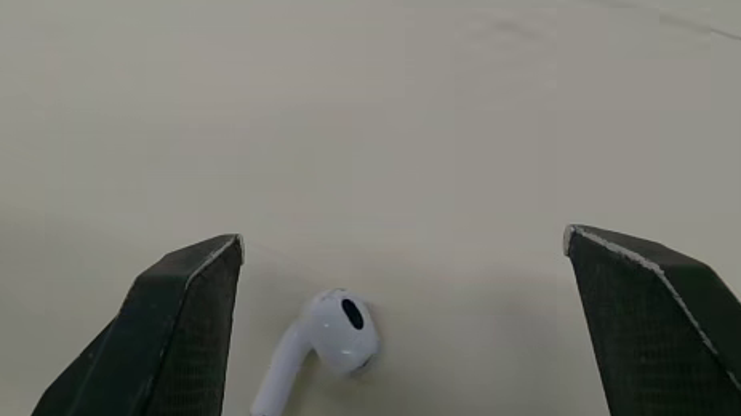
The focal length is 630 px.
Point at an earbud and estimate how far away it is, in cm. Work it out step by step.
Location: (332, 327)
Endpoints: (263, 382), (369, 312)
Size in pixels = sqrt((369 - 263)^2 + (382 - 312)^2) = 127 px
Real size ≈ 2.6 cm
Distance = focal length * real size / size in pixels = 630 * 2.6 / 127 = 12.9 cm
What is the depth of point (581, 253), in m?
0.099
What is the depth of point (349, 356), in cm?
12.7
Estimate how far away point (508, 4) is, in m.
0.207
